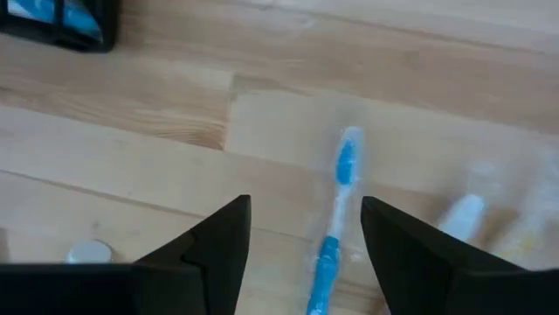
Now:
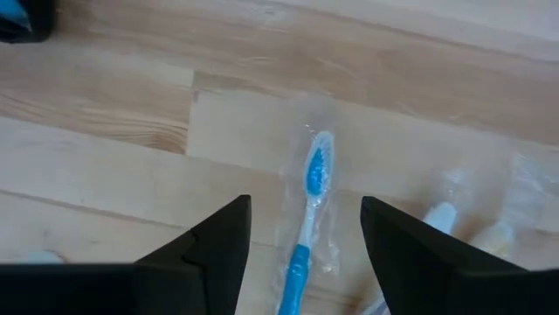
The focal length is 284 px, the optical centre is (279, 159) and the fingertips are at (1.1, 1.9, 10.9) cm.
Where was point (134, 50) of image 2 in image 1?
[181, 57]
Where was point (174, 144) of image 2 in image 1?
[213, 140]
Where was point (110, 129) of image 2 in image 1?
[157, 128]
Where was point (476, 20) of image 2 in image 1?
[494, 21]
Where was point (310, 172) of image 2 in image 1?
[340, 166]
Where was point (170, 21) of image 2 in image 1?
[213, 31]
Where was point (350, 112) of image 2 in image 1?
[377, 109]
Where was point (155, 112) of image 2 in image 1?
[196, 111]
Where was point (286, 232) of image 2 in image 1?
[316, 224]
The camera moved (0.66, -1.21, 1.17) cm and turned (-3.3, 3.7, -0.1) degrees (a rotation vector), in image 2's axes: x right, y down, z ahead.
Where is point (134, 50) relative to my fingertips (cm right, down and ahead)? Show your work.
Same point in image 1: (181, 57)
Lens distortion: small
Without the rotation = (181, 57) rotated by (3.3, -3.7, 0.1) degrees = (158, 35)
Disparity in x = 158 - 134 = 24 px
Pixels from centre = 158 - 279 = -121 px
Depth = (focal length * move right - pixels from centre * move ahead) / disparity = (284 * 0.66 - (-121) * 1.17) / 24 = (187.44 - (-141.57)) / 24 = 329.01 / 24 = 13.7 cm
Right of the camera = (x - centre x) * depth / focal length = (134 - 279) * 13.7 / 284 = -7.0 cm
Down from the camera = (y - centre y) * depth / focal length = (50 - 159) * 13.7 / 284 = -5.3 cm
Offset = (right, down, depth) - fingertips = (-7.0, -5.3, 13.7) - (1.1, 1.9, 10.9) = (-8.1, -7.2, 2.8) cm
Is that point where the fingertips would close? no
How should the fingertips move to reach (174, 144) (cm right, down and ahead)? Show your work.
Same point in image 1: (213, 140)
Lens distortion: small
Without the rotation = (213, 140) rotated by (3.3, -3.7, 0.1) degrees = (193, 123)
Disparity in y = 123 - 144 = -21 px
Pixels from centre = 123 - 159 = -36 px
Depth = (focal length * move down - pixels from centre * move ahead) / disparity = (284 * (-1.21) - (-36) * 1.17) / (-21) = (-343.64 - (-42.12)) / (-21) = -301.52 / (-21) = 14.4 cm
Right of the camera = (x - centre x) * depth / focal length = (174 - 279) * 14.4 / 284 = -5.3 cm
Down from the camera = (y - centre y) * depth / focal length = (144 - 159) * 14.4 / 284 = -0.8 cm
Offset = (right, down, depth) - fingertips = (-5.3, -0.8, 14.4) - (1.1, 1.9, 10.9) = (-6.4, -2.7, 3.5) cm
Is that point where the fingertips would close? no
